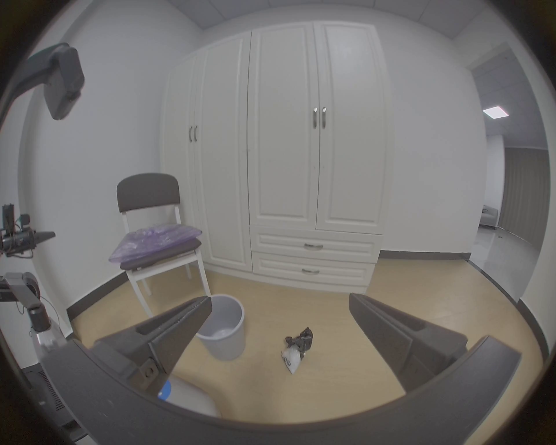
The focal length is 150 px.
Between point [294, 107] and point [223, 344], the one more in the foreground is point [223, 344].
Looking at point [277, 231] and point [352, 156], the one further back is point [277, 231].
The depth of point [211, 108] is 75.8 cm.
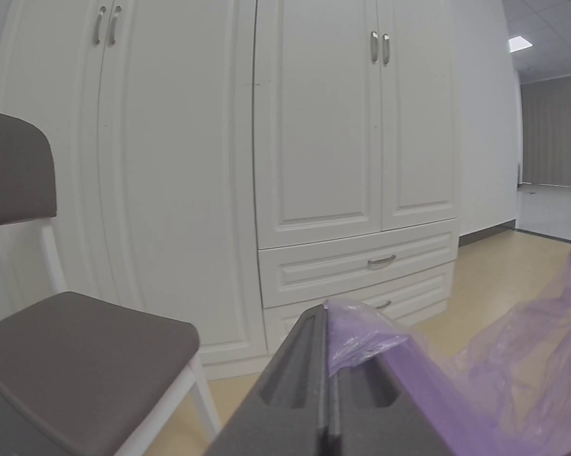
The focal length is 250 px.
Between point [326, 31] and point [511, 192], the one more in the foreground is point [326, 31].
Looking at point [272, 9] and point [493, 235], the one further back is point [493, 235].
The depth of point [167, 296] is 67.2 cm.
